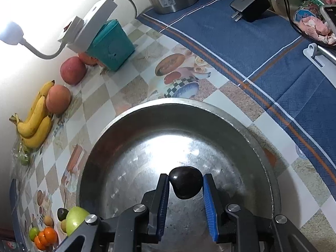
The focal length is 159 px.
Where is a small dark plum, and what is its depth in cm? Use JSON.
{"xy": [185, 185], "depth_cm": 11.9}
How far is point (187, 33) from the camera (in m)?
0.250
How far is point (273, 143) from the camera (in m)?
0.147
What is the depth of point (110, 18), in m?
0.318
